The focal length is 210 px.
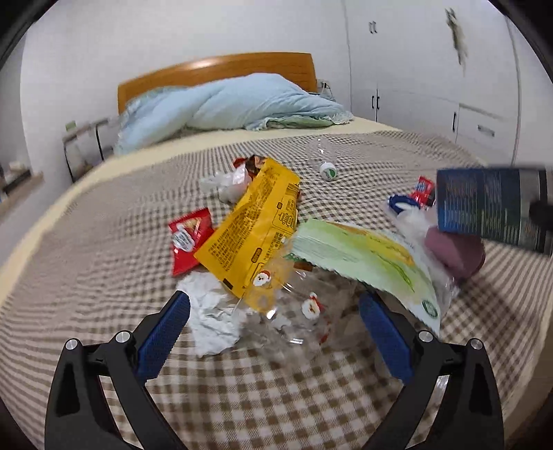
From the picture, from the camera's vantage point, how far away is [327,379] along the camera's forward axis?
116 millimetres

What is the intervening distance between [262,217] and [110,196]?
0.492m

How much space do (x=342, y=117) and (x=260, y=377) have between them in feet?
3.960

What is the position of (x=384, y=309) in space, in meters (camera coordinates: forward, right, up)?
(0.086, 0.051, -0.035)

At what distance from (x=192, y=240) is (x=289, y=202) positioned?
13.0cm

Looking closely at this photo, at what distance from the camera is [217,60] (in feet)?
4.147

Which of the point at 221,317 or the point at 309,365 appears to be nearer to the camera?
the point at 309,365

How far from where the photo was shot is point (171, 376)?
11.6 centimetres

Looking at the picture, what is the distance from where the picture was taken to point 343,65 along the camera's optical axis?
1521 millimetres

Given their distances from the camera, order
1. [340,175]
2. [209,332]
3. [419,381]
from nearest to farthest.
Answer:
1. [419,381]
2. [209,332]
3. [340,175]

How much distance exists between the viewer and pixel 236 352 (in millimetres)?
136

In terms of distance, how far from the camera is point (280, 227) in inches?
9.28

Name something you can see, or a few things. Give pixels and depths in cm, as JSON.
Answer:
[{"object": "bed", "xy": [104, 312], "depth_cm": 15.9}]

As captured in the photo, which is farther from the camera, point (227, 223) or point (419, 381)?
point (227, 223)

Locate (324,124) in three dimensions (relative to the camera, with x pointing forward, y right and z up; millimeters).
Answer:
(912, 239, 531)

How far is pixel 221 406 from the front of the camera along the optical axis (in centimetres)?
10.0

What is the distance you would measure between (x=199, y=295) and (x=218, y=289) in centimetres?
1.8

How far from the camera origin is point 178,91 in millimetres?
1097
